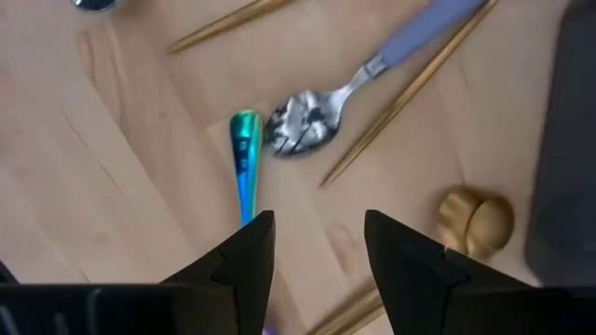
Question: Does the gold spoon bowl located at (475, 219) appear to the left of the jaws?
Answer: No.

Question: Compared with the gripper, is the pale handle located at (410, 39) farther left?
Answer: No.

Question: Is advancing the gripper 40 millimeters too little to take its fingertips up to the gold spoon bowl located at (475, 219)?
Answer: Yes.

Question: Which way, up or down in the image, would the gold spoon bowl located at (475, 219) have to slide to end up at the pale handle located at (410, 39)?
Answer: Up.

